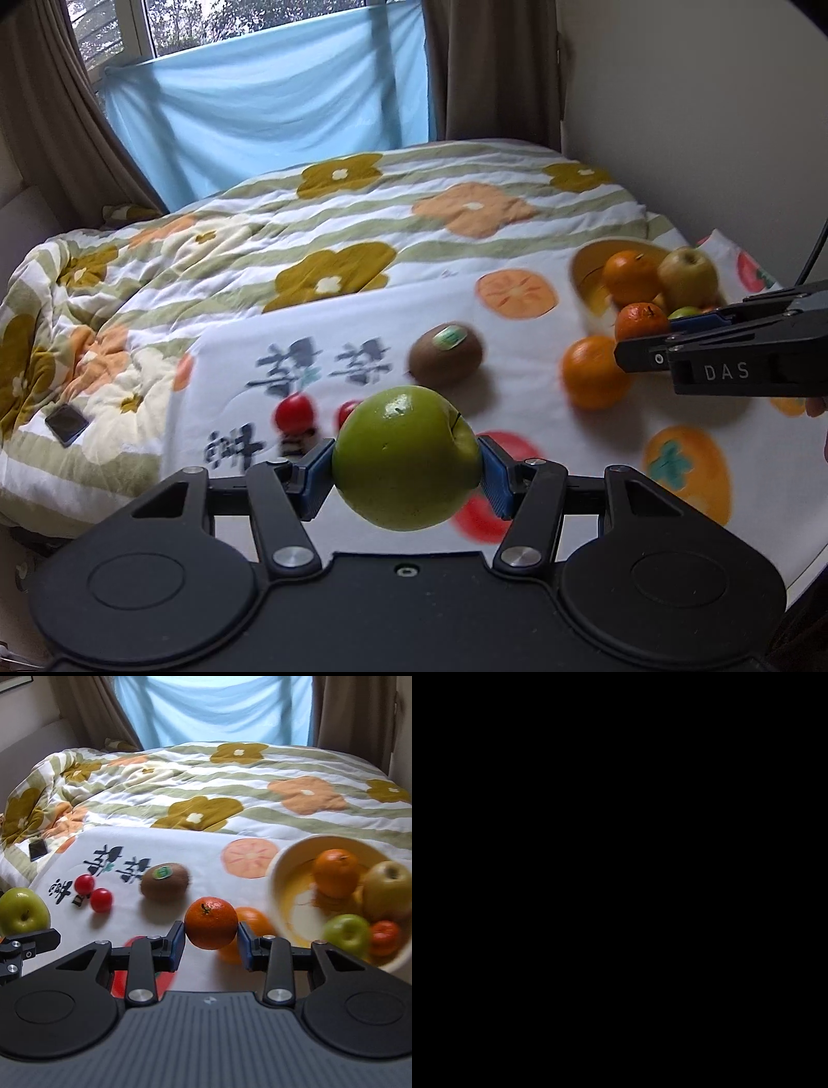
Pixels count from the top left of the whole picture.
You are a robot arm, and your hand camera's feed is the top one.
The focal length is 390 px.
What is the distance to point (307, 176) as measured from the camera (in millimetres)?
1095

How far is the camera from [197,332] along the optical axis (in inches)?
27.14

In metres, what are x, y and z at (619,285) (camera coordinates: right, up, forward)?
(0.202, 0.070, 0.323)

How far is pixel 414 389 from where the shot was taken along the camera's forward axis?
13.0 cm

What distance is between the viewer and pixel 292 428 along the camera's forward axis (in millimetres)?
278

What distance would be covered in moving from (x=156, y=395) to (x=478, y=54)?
1454 mm

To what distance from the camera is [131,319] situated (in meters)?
0.755

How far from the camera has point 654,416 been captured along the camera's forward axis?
26.3cm

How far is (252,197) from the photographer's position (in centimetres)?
106.6

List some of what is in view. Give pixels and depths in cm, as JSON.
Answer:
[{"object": "glossy green apple", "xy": [406, 457], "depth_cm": 11.4}]

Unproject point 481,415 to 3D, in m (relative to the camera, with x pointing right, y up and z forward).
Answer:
(0.055, -0.042, 0.287)

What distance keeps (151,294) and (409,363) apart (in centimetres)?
83.2

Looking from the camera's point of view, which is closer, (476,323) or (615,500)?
(615,500)

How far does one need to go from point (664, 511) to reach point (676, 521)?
1.4cm

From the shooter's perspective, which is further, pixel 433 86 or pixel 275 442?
pixel 433 86

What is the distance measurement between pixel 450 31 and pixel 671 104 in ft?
2.581

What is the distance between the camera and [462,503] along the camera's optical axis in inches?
4.91

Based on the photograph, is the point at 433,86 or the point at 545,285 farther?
the point at 433,86
